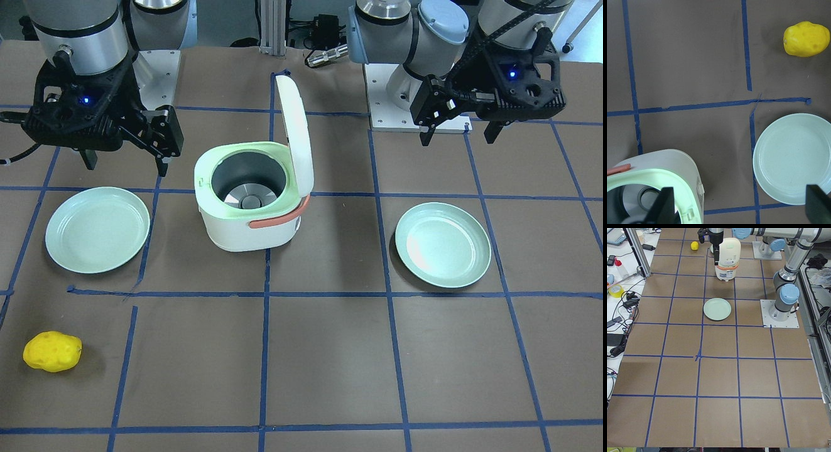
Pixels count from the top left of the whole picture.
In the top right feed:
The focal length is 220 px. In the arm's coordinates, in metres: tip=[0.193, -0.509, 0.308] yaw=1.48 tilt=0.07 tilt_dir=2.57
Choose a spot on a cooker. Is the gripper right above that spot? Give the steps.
Cooker: pixel (646, 182)
Going straight down, the gripper lands at: (723, 135)
Error right in the image ~ -0.114 m
Error up in the image ~ -0.039 m
Image right, in the arm's axes = (cos(yaw), sin(yaw)) = (cos(1.48), sin(1.48)) = (0.091, 0.996)
Image up, in the arm's axes = (-sin(yaw), cos(yaw)) = (-0.996, 0.091)
Move = error right * image right + error up * image up = -0.114 * (0.091, 0.996) + (-0.039) * (-0.996, 0.091) = (0.028, -0.117) m
New position = tip + move = (0.193, -0.509) + (0.028, -0.117) = (0.221, -0.626) m
Distance to move = sqrt(0.028**2 + (-0.117)**2) = 0.120 m
Lined up (within 0.02 m)? 0.120 >= 0.02, so no
